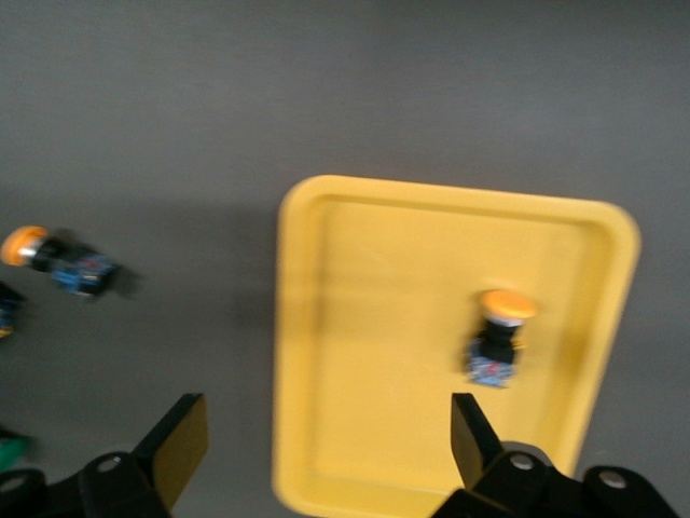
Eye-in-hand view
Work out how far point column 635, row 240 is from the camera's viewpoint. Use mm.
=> 299 mm
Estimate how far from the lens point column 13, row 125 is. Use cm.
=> 35.9 cm
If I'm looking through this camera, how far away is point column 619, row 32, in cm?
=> 28.9 cm
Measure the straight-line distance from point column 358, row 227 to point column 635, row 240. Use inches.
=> 8.1 in
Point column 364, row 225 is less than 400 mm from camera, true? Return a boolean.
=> True
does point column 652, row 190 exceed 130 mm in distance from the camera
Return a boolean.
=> True
